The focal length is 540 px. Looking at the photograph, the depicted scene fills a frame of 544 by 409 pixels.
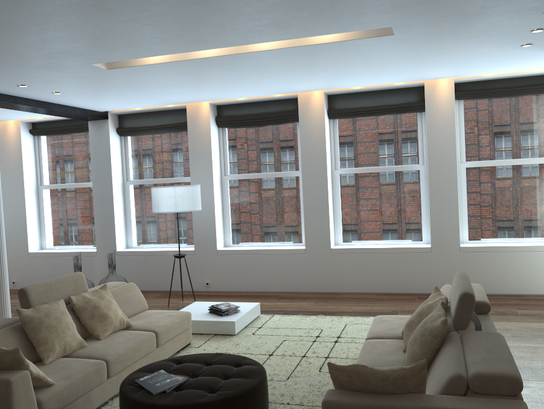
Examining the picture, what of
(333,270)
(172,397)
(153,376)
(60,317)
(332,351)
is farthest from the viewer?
(333,270)

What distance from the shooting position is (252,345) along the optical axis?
5.63 meters

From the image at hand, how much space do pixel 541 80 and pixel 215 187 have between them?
5007 mm

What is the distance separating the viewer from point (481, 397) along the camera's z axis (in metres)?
2.72

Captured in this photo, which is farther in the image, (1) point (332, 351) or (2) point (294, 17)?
(1) point (332, 351)

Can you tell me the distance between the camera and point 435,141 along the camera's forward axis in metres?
7.50

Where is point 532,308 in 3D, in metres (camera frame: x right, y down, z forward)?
(3.21, 1.28, 6.58)

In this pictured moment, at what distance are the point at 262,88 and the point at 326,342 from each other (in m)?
3.54

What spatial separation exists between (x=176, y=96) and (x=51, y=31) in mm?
3429

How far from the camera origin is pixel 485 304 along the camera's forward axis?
4.21 meters

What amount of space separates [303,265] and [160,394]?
4.76 m

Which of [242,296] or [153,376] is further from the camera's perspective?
[242,296]

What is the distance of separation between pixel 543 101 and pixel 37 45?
645 centimetres

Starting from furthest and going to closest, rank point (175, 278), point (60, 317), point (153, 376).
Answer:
point (175, 278) → point (60, 317) → point (153, 376)

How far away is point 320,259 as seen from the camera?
8081 millimetres

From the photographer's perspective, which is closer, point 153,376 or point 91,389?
point 153,376

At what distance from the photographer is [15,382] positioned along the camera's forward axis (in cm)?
338

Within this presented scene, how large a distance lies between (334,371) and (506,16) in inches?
131

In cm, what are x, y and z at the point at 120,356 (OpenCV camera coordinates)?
(-126, 126, 447)

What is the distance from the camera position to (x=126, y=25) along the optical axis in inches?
165

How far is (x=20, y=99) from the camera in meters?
7.10

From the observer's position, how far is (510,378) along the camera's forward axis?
8.80ft

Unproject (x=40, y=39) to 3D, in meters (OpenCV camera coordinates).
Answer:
(-1.93, -1.37, 4.47)
